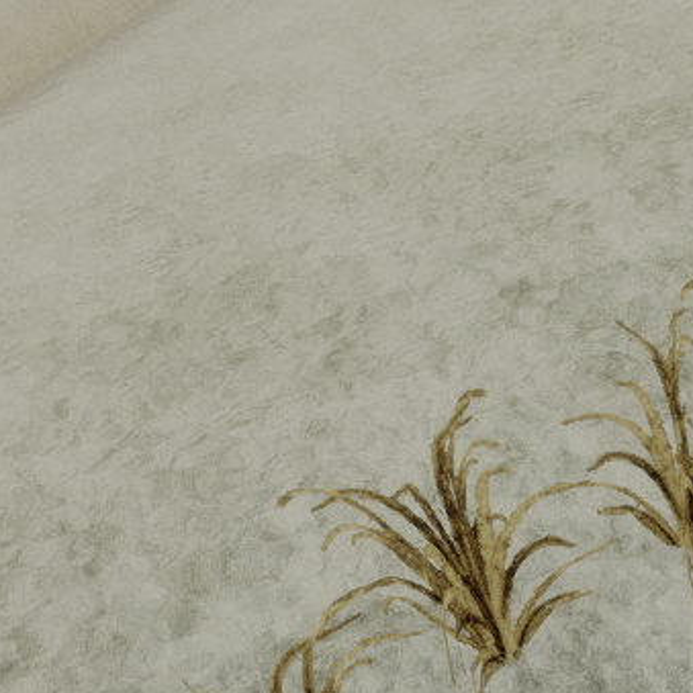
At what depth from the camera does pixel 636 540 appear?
3.23 meters

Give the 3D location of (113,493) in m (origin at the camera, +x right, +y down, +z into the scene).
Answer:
(-1.58, 0.97, 4.74)

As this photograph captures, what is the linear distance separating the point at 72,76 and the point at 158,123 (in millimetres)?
4945

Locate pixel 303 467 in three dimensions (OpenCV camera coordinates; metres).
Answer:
(-0.26, 0.74, 4.30)

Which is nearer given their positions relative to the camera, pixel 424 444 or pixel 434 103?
pixel 424 444

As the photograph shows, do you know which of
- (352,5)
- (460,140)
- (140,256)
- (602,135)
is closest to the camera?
(602,135)

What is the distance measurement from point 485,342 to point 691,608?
1.99 meters

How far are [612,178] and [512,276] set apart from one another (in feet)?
4.41

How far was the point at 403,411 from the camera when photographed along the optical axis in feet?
14.1

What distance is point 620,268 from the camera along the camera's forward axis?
14.6 feet

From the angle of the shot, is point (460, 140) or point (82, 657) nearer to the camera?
point (82, 657)

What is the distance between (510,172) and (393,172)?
1240 millimetres

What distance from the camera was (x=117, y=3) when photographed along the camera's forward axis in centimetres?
1604

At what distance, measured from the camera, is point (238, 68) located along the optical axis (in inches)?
405

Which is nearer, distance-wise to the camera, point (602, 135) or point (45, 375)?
point (602, 135)

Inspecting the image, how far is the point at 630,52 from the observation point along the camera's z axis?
6.51m

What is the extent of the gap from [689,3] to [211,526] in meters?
7.37

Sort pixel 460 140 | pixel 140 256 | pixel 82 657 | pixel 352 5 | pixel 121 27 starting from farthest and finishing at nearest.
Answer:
1. pixel 121 27
2. pixel 352 5
3. pixel 140 256
4. pixel 460 140
5. pixel 82 657

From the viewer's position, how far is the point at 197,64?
36.5ft

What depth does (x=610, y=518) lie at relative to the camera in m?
3.35

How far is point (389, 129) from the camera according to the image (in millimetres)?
7113

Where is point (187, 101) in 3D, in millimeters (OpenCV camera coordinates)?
(-2449, -3847, 9947)

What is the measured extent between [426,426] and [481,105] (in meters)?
4.21
